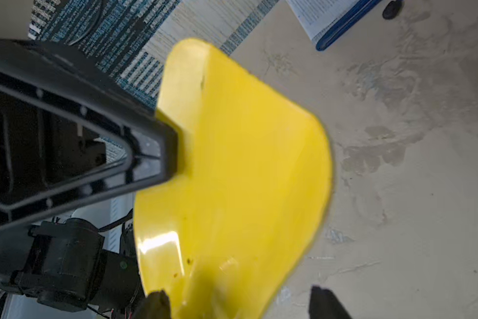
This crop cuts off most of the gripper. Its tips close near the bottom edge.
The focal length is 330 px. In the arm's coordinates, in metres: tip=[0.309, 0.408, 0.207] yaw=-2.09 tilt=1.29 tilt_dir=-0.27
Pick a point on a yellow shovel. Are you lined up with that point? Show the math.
Yellow shovel: at (227, 224)
Spot straight below the gripper: (238, 311)
Gap right in the picture ≈ 0.009 m (measured in the arm's xy plane; from this camera angle, the point appears left of the landing spot)
Gap up in the picture ≈ 0.016 m
Picture right, in the arm's axes = (cos(yaw), sin(yaw)) = (cos(-2.09), sin(-2.09)) = (-0.496, -0.868)
Picture up, in the arm's axes = (-sin(yaw), cos(yaw)) = (0.868, -0.496)
Move = gap right × picture right + gap up × picture up = 0.009 × (-0.496, -0.868) + 0.016 × (0.868, -0.496) = (0.009, -0.016) m
Target = tip + move = (0.309, 0.408) + (0.009, -0.016) = (0.318, 0.392) m
Length of the move = √(0.009² + (-0.016)²) = 0.018 m
Lined up (within 0.02 m)? 0.018 < 0.02, so yes
